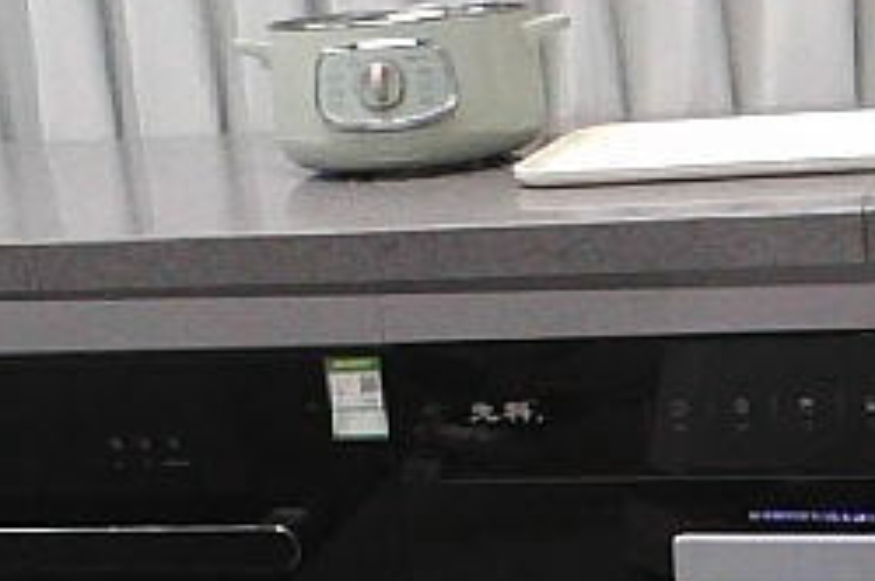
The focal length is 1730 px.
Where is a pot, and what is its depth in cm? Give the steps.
Pixel: (414, 85)
Edges: (273, 101), (544, 75)
Size in pixels = sqrt((544 - 273)**2 + (101 - 75)**2) = 272 px
Actual size ~ 24.2 cm
Depth = focal length * actual size / size in pixels = 1730 * 24.2 / 272 = 153.9 cm
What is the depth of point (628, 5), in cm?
187.0
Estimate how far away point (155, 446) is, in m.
1.376
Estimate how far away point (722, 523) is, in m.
1.301
